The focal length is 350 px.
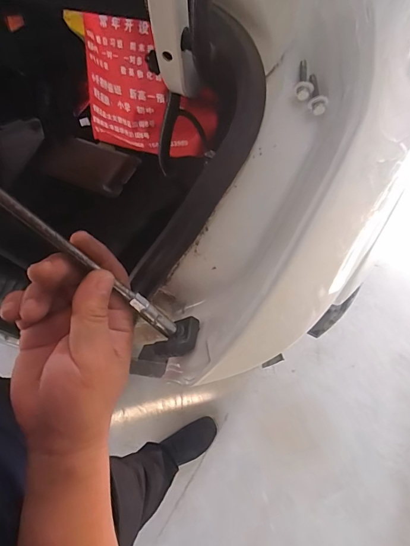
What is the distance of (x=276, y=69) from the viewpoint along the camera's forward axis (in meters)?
0.323

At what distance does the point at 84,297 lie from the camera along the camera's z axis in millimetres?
241

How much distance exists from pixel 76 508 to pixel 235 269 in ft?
0.696

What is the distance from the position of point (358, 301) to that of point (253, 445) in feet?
2.184

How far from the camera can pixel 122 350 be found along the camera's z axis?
0.265 metres

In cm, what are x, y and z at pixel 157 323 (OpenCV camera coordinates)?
(-3.9, 4.1, 28.8)

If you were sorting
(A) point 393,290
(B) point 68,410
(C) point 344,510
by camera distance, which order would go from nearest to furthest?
1. (B) point 68,410
2. (C) point 344,510
3. (A) point 393,290

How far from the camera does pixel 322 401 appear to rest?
1.318 m

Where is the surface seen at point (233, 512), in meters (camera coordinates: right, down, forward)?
(0.097, 0.824, 1.214)

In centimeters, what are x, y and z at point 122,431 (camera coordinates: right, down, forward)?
(-29.2, 56.2, 125.3)

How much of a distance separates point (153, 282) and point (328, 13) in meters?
0.271

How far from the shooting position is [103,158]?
0.819 m

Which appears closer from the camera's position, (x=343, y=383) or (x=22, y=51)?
(x=22, y=51)

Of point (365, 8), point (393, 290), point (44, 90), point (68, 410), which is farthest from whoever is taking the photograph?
point (393, 290)

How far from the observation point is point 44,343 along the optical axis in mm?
273

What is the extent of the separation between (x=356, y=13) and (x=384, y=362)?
1265 mm

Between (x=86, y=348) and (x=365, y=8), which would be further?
(x=365, y=8)

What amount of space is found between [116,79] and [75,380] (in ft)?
2.200

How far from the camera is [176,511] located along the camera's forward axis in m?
1.191

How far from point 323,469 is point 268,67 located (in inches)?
52.36

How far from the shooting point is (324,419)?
4.276 feet

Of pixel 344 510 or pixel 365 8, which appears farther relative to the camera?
pixel 344 510

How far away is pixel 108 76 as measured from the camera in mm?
718
